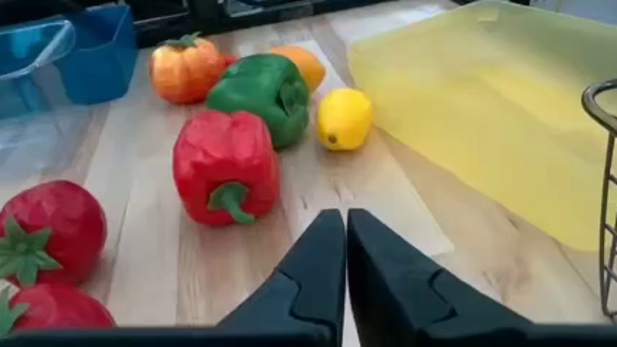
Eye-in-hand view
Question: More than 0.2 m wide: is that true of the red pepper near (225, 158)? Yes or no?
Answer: No.

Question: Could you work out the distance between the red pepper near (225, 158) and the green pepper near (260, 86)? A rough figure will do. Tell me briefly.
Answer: Around 0.10 m.

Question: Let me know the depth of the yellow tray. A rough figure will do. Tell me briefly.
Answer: Roughly 0.48 m from the viewpoint.

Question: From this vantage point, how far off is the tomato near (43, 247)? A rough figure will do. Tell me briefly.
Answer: I'd say 0.27 m.

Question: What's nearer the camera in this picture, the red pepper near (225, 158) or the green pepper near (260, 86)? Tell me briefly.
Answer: The red pepper is nearer.

